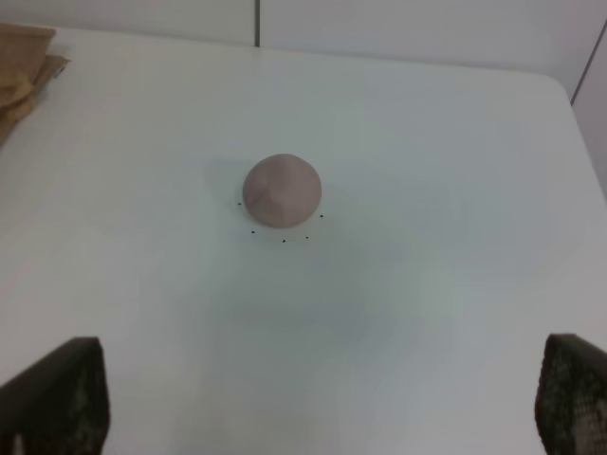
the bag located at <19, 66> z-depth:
59.6 cm
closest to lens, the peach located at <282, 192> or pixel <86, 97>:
the peach located at <282, 192>
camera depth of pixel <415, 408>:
40.4 cm
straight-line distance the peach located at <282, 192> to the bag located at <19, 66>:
32.3 cm
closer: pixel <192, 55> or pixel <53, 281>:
pixel <53, 281>
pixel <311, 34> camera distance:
69.4 cm
